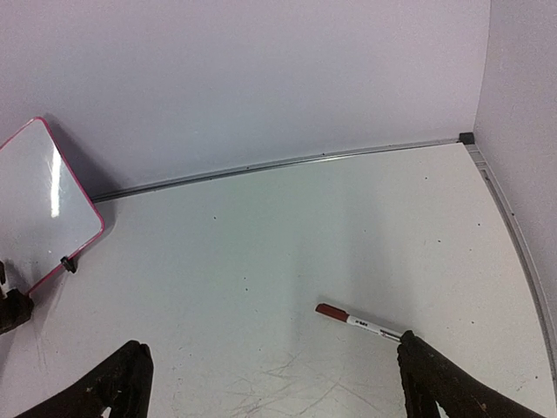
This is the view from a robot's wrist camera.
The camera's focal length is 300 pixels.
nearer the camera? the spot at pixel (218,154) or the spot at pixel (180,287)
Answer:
the spot at pixel (180,287)
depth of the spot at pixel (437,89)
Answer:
around 43.9 cm
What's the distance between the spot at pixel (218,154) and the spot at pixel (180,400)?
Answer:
around 44.9 cm
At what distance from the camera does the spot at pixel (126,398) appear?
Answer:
around 7.8 cm
